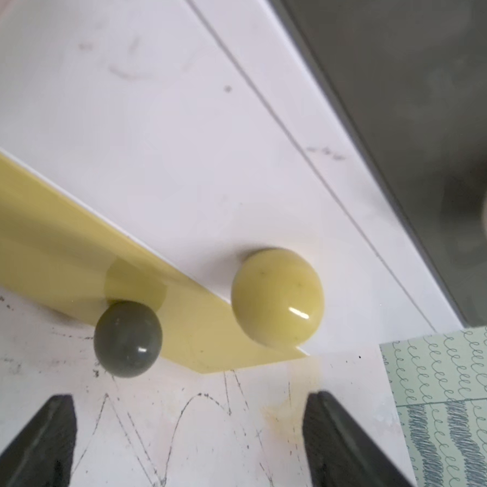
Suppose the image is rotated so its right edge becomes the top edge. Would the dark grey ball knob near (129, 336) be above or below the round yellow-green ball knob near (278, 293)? Below
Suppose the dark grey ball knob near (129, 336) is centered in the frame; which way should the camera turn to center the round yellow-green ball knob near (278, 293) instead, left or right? Right
